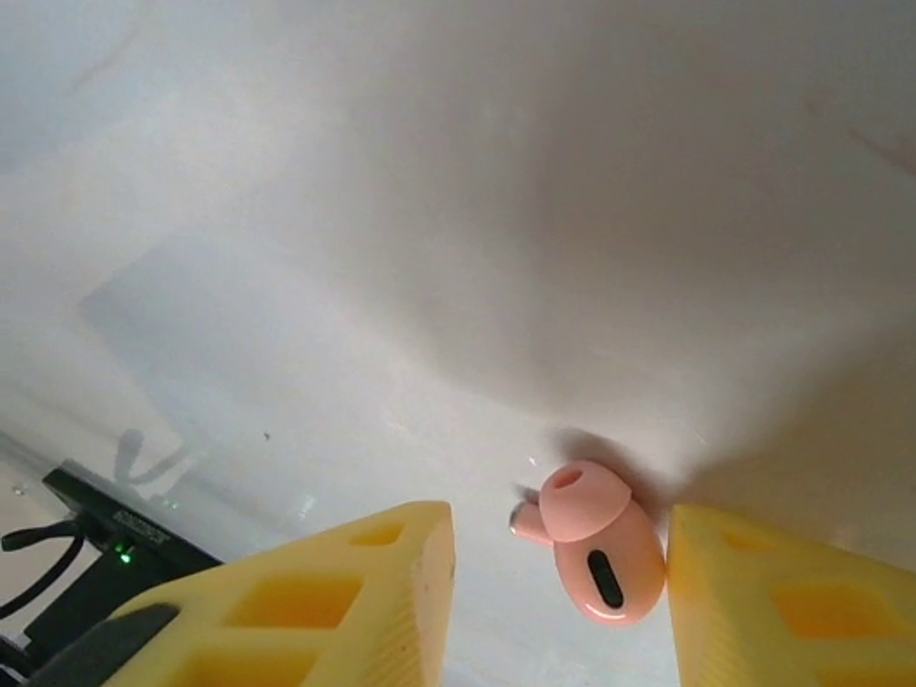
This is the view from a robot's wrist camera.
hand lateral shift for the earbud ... right 0.6 cm
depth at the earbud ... 9.2 cm
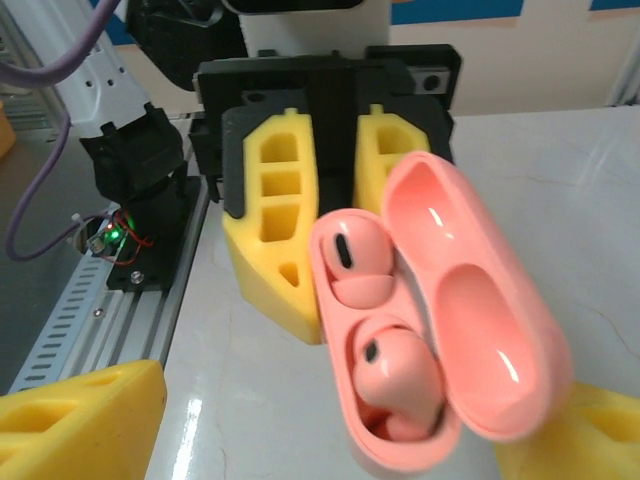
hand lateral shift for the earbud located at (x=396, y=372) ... right 1.2 cm
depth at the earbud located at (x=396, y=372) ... 6.7 cm
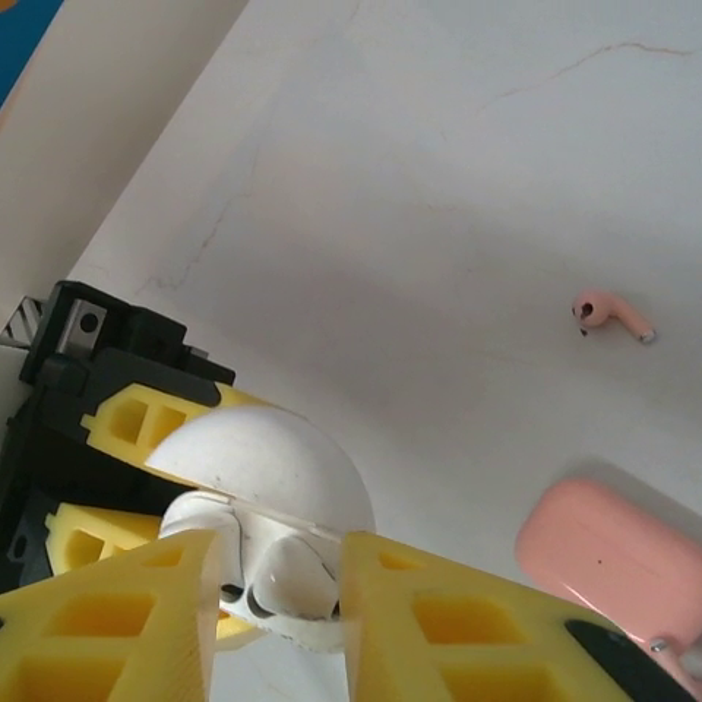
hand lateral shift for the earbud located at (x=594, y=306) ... right 12.5 cm
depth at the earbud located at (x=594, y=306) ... 22.5 cm
